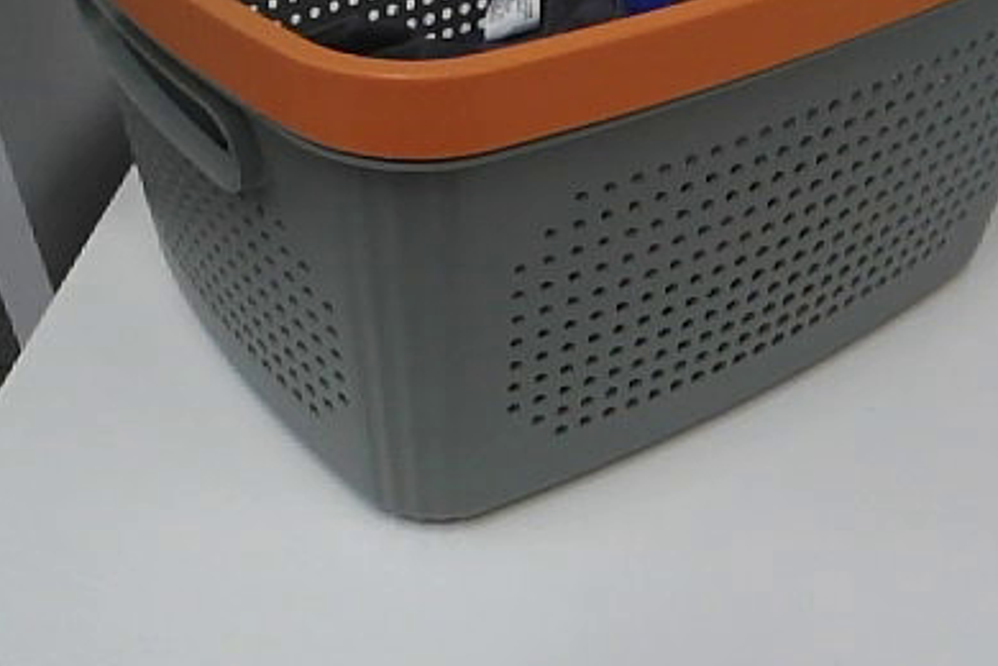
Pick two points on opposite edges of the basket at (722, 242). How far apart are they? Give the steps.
Real size ~ 35.5 cm
Opposite edges: (159, 239), (978, 239)
Size in pixels = 978 - 159 = 819 px
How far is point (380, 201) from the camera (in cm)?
35.6
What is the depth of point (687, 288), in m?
0.443
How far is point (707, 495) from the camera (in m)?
0.496
